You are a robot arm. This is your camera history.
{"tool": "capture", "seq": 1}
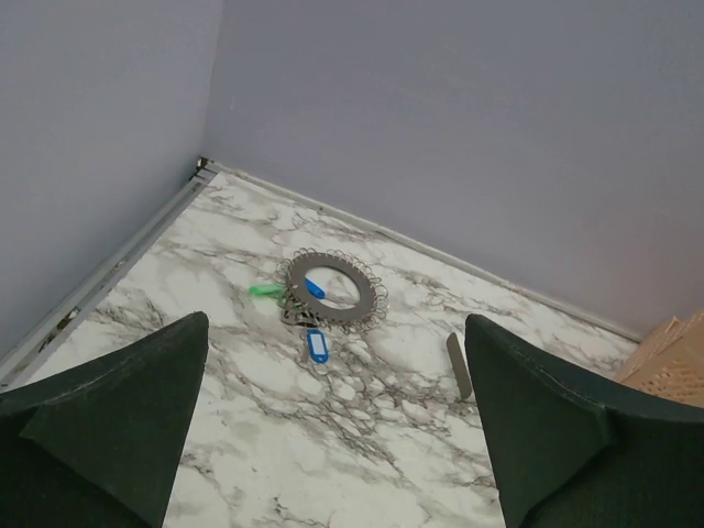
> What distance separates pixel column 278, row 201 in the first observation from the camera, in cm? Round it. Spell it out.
Seventy-four centimetres.
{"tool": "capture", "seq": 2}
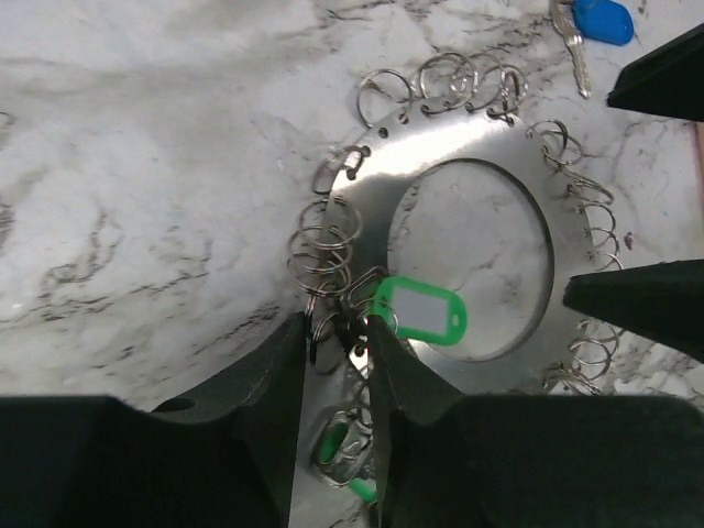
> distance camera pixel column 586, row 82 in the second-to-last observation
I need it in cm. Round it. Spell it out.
Sixty-two centimetres.
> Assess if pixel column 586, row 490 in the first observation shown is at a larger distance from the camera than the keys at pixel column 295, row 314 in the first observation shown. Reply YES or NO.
NO.
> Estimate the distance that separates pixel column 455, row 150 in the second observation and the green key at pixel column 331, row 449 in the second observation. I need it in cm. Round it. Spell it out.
Thirteen centimetres.
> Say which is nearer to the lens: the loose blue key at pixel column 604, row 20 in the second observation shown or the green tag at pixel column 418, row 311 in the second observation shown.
The green tag.
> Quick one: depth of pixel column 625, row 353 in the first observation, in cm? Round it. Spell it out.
Seventy-nine centimetres.
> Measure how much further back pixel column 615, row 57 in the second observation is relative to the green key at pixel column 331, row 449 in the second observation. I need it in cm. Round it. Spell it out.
Eight centimetres.
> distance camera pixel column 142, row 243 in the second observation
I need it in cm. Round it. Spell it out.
Fourteen centimetres.
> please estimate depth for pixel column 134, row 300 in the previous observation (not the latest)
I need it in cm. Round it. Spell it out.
Forty-nine centimetres.
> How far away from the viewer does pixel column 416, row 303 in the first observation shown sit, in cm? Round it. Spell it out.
Sixty-seven centimetres.
